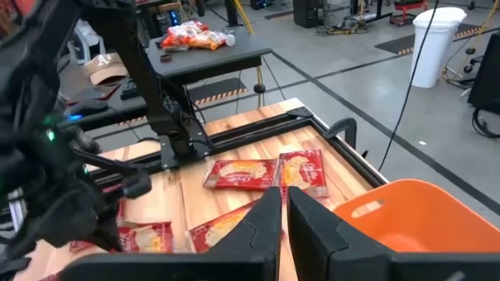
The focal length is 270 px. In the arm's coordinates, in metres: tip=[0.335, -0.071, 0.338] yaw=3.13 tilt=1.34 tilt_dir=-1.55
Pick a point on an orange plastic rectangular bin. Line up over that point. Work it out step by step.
Orange plastic rectangular bin: pixel (423, 222)
Where the gripper would land: below the image
Gap right in the image ~ 0.209 m
Gap up in the image ~ 0.202 m
Image right, in the arm's axes = (cos(yaw), sin(yaw)) = (cos(3.13), sin(3.13)) = (-1.000, 0.012)
Image up, in the arm's axes = (-sin(yaw), cos(yaw)) = (-0.012, -1.000)
Move = gap right * image right + gap up * image up = 0.209 * (-1.000, 0.012) + 0.202 * (-0.012, -1.000) = (-0.211, -0.199) m
New position = tip + move = (0.335, -0.071) + (-0.211, -0.199) = (0.124, -0.270) m
Length of the move = sqrt((-0.211)**2 + (-0.199)**2) = 0.290 m
Already lined up (within 0.02 m)? 0.290 >= 0.02, so no
